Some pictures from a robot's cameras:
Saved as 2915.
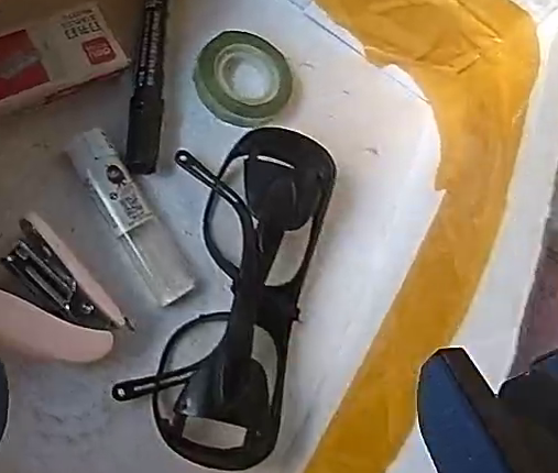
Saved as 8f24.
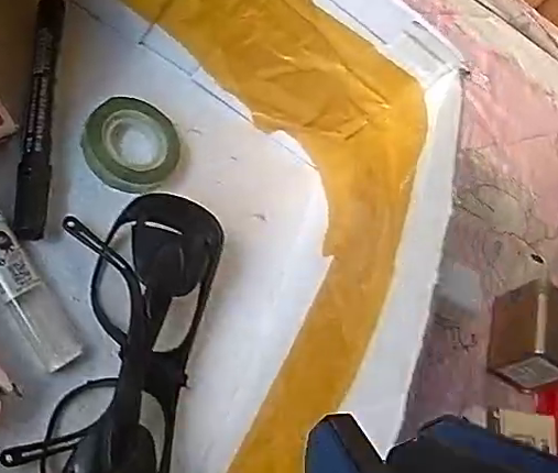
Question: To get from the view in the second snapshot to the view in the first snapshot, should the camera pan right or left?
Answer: left

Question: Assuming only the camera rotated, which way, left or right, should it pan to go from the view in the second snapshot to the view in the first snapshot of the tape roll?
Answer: left

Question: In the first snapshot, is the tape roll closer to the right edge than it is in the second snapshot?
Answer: yes

